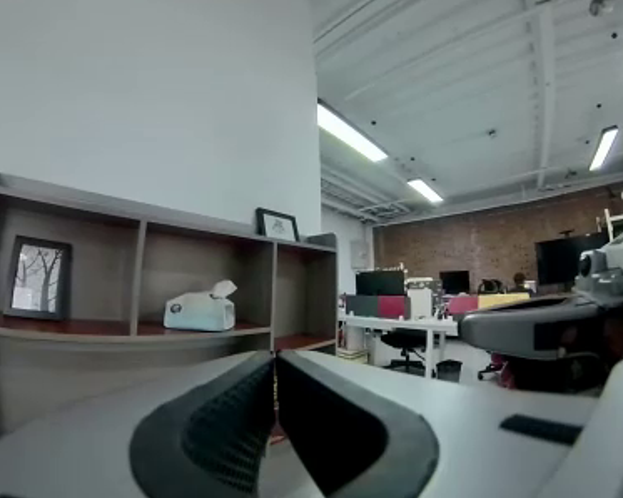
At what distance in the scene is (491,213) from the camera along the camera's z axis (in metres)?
4.492

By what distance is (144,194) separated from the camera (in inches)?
19.26

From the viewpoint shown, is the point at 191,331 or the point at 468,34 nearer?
the point at 191,331

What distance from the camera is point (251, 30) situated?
76.9cm

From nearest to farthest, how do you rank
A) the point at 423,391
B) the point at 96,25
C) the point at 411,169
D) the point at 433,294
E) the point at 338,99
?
the point at 423,391 < the point at 96,25 < the point at 338,99 < the point at 433,294 < the point at 411,169

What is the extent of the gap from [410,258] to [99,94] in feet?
18.317

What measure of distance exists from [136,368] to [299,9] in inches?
68.59

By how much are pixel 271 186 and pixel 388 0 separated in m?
1.619

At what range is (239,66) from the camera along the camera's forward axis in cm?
71.7

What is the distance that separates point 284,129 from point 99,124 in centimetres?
61.2

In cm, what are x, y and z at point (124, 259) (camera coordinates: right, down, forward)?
(-39.8, 3.2, 45.3)

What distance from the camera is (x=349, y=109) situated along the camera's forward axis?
2411 mm

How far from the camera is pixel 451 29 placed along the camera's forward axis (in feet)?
4.562

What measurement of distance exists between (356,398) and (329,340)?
71.7 cm

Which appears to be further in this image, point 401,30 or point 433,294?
point 433,294

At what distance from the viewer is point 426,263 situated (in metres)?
5.124

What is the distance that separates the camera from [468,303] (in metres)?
2.182

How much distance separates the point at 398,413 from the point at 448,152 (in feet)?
12.924

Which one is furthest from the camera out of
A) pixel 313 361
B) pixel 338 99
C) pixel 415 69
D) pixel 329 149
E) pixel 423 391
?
pixel 329 149

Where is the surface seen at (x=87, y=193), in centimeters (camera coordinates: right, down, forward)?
(-46.0, -10.8, 39.0)

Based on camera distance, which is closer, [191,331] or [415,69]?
[191,331]

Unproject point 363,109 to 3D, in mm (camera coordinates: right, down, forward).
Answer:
(579, -1437, 2413)

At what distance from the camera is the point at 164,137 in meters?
0.526
